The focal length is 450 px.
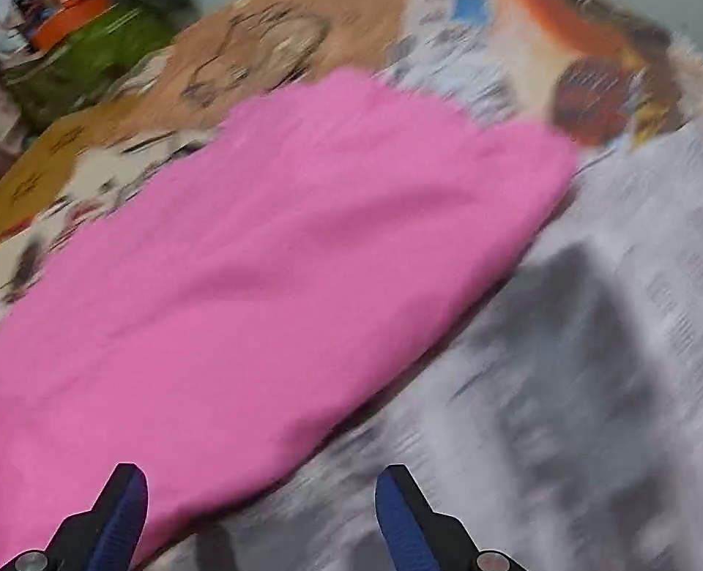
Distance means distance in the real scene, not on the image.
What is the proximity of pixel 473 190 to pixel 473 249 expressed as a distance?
1.31 inches

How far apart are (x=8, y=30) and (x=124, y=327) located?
6.265 feet

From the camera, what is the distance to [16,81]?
1.269m

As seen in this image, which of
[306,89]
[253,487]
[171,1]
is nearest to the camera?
[253,487]

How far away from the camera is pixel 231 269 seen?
195 mm

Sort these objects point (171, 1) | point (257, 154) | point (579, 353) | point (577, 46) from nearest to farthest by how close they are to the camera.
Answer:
point (579, 353) → point (257, 154) → point (577, 46) → point (171, 1)

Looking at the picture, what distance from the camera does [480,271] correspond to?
6.95 inches

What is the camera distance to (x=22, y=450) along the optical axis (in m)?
0.144

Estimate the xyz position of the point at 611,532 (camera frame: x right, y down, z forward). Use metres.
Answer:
(0.096, 0.077, 0.121)

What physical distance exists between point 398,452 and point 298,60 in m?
0.489

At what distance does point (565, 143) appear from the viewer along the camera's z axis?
0.690ft

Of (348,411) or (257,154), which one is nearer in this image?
(348,411)

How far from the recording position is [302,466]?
0.504ft

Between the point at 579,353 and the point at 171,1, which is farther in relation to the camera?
the point at 171,1

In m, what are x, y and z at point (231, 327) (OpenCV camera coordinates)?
(-0.049, 0.017, 0.181)

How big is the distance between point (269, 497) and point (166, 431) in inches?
1.80

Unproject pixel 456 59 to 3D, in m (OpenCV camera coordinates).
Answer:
(0.089, -0.179, 0.319)

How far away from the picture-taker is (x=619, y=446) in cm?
13.7

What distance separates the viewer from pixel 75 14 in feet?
3.617

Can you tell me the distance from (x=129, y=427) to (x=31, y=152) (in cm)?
90.2

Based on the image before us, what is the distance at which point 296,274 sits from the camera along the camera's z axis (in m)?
0.190

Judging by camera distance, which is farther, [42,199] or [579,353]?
[42,199]

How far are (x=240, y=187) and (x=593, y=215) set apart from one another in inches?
7.22
